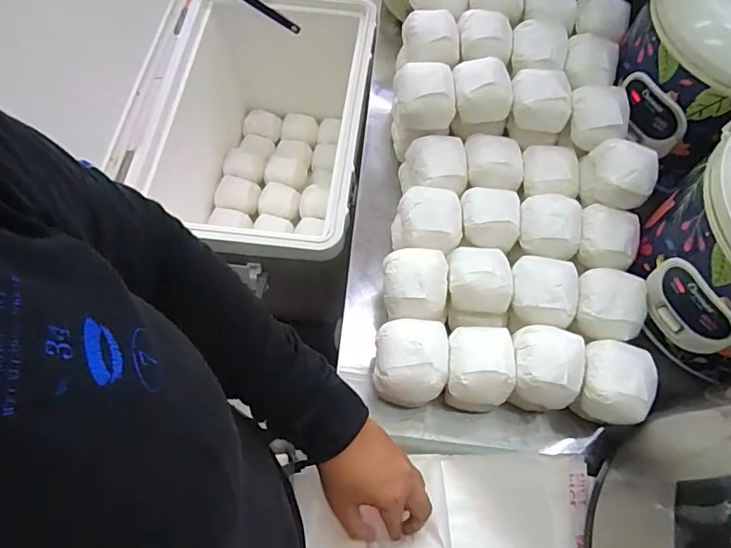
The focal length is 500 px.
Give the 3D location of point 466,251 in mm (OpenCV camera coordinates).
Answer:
(117, -26, 575)

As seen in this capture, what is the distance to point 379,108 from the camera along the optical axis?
834 millimetres

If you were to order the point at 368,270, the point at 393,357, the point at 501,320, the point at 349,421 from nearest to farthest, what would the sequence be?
the point at 349,421 < the point at 393,357 < the point at 501,320 < the point at 368,270

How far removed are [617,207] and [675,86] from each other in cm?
14.5

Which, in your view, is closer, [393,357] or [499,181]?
[393,357]

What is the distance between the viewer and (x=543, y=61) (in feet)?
2.041

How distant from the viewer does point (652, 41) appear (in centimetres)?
57.9

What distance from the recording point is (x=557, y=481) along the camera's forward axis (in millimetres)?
519

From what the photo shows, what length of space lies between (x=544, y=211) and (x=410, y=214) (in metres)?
0.153

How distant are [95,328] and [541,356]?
0.422m

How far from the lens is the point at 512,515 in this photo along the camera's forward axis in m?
0.507

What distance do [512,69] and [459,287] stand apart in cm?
31.4

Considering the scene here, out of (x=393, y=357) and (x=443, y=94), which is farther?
(x=443, y=94)

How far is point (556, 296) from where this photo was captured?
0.534 meters

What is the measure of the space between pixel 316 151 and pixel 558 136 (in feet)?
1.886

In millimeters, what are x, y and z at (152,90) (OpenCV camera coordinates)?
(-344, -297, 831)

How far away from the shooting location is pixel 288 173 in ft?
3.312

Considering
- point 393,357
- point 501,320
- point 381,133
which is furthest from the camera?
point 381,133

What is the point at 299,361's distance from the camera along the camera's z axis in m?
0.431

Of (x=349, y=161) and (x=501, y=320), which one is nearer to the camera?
(x=501, y=320)

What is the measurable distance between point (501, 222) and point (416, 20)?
0.283 metres

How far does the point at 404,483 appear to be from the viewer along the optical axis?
433mm

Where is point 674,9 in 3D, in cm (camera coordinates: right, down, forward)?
(36.0, -30.8, 58.1)
